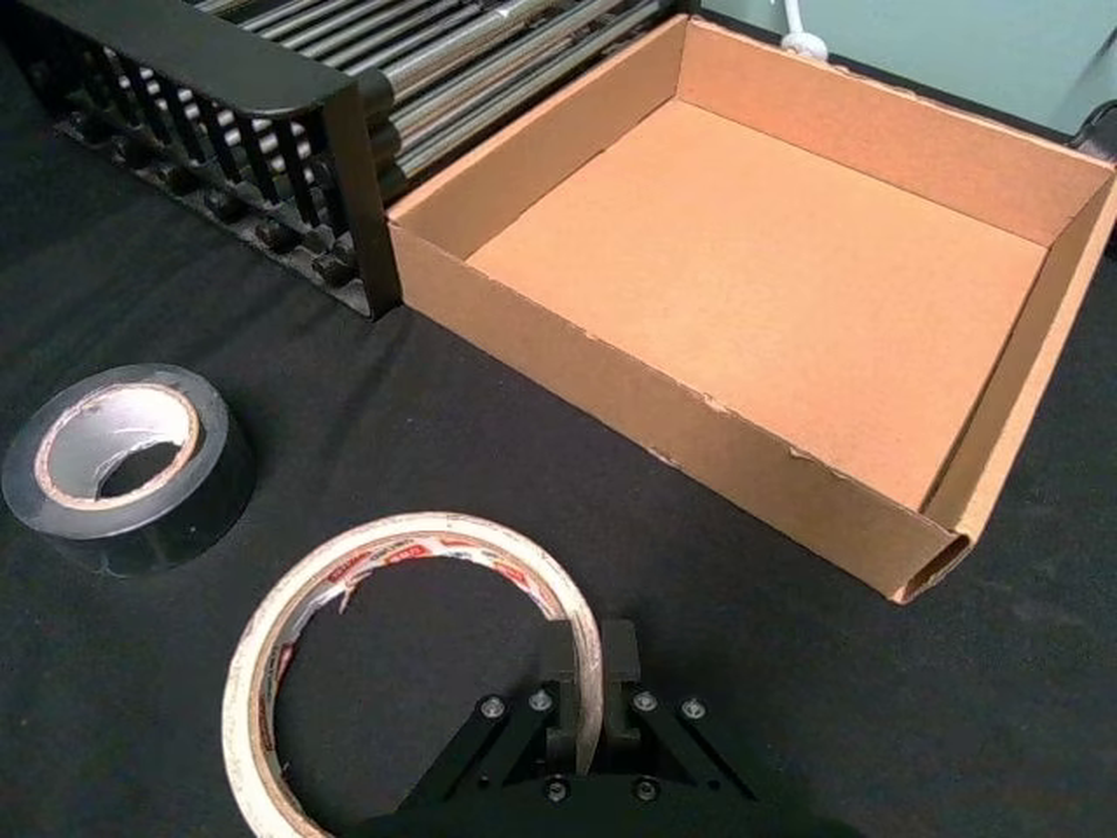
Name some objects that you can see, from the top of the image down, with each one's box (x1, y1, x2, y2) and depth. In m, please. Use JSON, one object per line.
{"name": "brown cardboard box", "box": [391, 17, 1117, 602], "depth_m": 0.263}
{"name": "gray duct tape roll", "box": [2, 365, 253, 576], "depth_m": 0.214}

